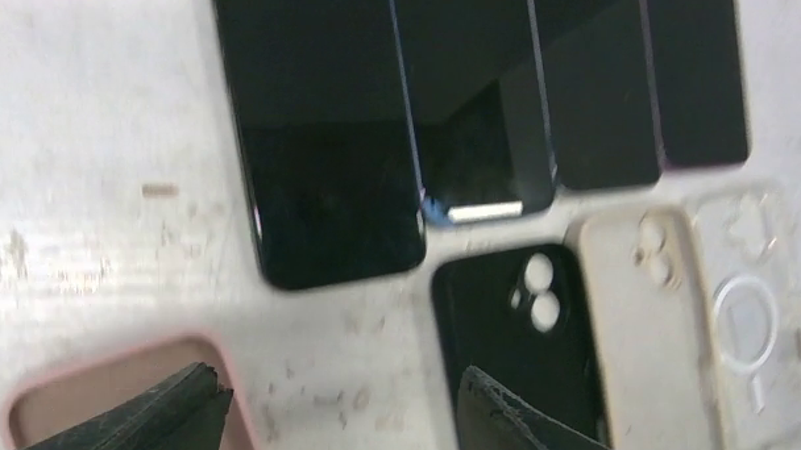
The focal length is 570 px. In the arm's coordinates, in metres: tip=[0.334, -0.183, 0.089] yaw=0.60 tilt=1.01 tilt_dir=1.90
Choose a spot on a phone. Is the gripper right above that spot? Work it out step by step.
Phone: at (306, 37)
Going straight down, the gripper lands at: (265, 367)
Error right in the image ≈ 0.010 m
Error up in the image ≈ 0.128 m
Image right, in the arm's axes = (cos(yaw), sin(yaw)) = (cos(0.60), sin(0.60)) = (0.825, 0.565)
Image up, in the arm's axes = (-sin(yaw), cos(yaw)) = (-0.565, 0.825)
Move = error right × image right + error up × image up = 0.010 × (0.825, 0.565) + 0.128 × (-0.565, 0.825) = (-0.064, 0.111) m
Target = tip + move = (0.334, -0.183) + (-0.064, 0.111) = (0.270, -0.072) m
Distance to move = √((-0.064)² + 0.111²) = 0.128 m
Lined up (within 0.02 m)? 0.128 ≥ 0.02, so no
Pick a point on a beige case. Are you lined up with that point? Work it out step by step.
Beige case: at (631, 241)
Going straight down, the gripper lands at: (265, 367)
Error right in the image ≈ 0.184 m
Error up in the image ≈ 0.063 m
Image right, in the arm's axes = (cos(yaw), sin(yaw)) = (cos(0.60), sin(0.60)) = (0.825, 0.565)
Image up, in the arm's axes = (-sin(yaw), cos(yaw)) = (-0.565, 0.825)
Move = error right × image right + error up × image up = 0.184 × (0.825, 0.565) + 0.063 × (-0.565, 0.825) = (0.116, 0.156) m
Target = tip + move = (0.334, -0.183) + (0.116, 0.156) = (0.450, -0.027) m
Distance to move = √(0.116² + 0.156²) = 0.194 m
Lined up (within 0.02 m)? 0.194 ≥ 0.02, so no
